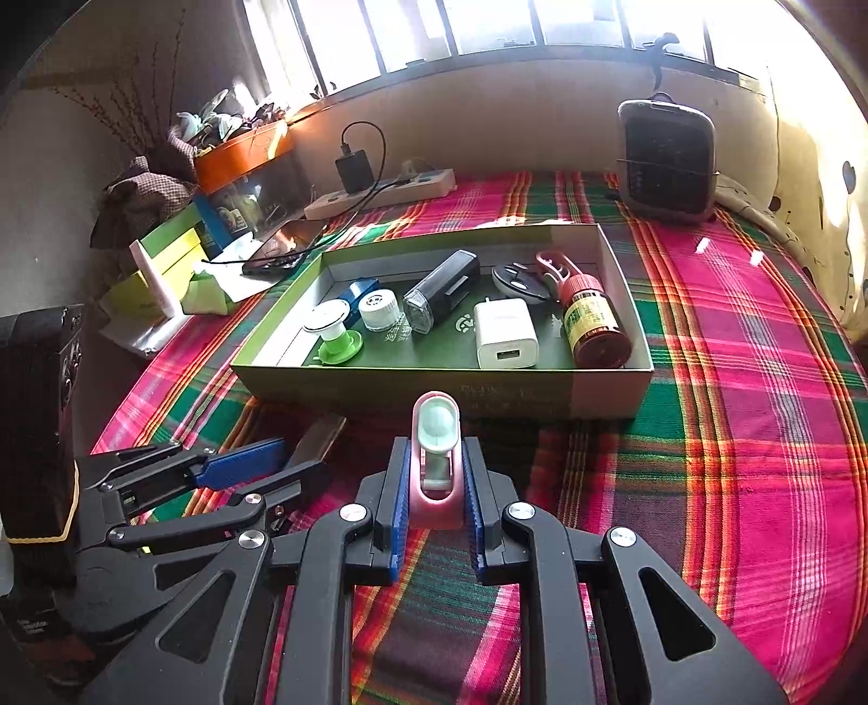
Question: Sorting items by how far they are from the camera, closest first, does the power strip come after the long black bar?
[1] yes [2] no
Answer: 1

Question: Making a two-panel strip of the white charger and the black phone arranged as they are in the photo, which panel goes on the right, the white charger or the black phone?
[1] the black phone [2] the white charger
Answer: 2

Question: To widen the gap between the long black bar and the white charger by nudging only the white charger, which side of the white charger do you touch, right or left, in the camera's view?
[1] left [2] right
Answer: 1

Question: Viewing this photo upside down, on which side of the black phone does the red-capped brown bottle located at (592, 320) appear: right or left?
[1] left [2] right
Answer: 1

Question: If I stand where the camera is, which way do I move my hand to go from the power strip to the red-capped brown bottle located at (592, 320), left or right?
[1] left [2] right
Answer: 2

